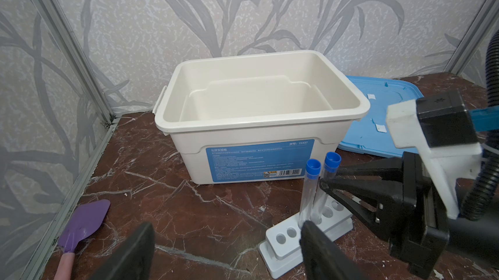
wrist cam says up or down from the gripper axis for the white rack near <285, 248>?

Down.

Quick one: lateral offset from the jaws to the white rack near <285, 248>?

8.2 centimeters right.

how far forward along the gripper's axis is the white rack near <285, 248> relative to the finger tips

10.4 centimeters.

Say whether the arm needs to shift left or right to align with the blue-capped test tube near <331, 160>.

Right.

